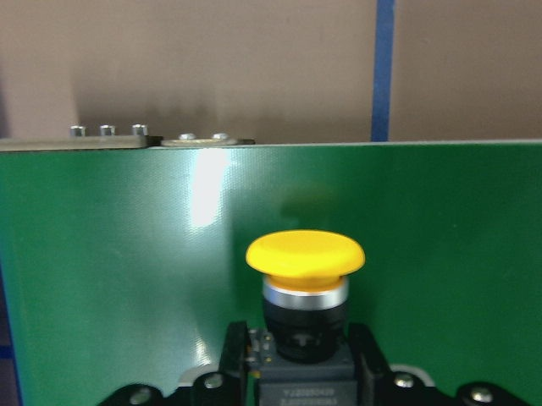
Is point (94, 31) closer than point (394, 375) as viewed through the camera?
No

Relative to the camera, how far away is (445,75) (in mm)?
222

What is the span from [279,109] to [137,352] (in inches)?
5.93

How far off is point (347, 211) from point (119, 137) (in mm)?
104

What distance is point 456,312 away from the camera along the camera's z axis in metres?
0.17

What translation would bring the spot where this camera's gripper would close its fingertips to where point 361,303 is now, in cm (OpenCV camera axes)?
(2.7, -1.3, 1.7)

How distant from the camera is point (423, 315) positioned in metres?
0.18

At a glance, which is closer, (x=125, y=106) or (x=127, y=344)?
(x=127, y=344)

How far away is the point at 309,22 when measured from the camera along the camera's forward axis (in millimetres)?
222

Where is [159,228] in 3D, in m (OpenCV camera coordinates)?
(-0.051, 0.011, 0.177)

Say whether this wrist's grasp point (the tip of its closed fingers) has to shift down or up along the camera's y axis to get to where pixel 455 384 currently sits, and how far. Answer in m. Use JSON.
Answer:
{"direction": "down", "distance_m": 0.025}

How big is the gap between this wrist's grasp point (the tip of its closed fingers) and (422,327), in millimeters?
57

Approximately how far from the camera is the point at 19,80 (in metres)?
0.24

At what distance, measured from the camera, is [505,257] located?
0.17 metres

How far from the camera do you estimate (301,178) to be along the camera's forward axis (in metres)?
0.17

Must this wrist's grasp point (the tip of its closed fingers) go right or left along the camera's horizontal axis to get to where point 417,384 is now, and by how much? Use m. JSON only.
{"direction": "right", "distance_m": 0.028}

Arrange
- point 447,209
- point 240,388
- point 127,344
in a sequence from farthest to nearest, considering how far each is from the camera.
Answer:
point 127,344 > point 447,209 > point 240,388

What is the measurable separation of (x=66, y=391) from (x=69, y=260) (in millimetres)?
68

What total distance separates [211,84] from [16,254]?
135 mm

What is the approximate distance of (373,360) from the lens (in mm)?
127

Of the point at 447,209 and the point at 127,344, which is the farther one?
the point at 127,344

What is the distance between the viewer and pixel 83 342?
189 mm

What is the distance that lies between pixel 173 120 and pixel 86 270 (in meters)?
0.10

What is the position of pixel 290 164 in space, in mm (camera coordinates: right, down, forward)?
(8, -17, 169)

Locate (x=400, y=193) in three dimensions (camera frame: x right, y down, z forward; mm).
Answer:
(54, -5, 168)

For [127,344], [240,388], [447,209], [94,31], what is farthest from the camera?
[94,31]

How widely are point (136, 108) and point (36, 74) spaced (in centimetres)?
6.5
